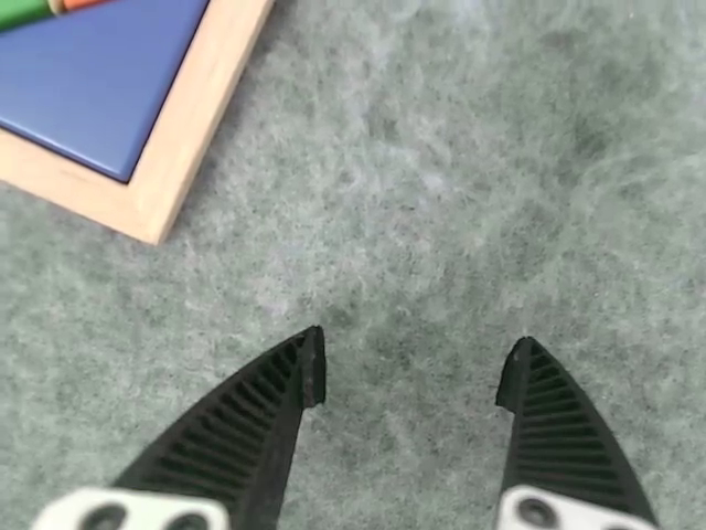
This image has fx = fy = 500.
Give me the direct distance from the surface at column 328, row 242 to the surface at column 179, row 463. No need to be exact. 6 cm
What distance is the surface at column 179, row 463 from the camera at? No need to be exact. 8 cm
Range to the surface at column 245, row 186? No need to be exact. 12 cm
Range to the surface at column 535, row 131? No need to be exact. 13 cm
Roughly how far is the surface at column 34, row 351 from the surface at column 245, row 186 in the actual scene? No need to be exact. 6 cm
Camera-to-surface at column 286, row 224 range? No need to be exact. 12 cm
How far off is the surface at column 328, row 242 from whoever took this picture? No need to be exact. 13 cm
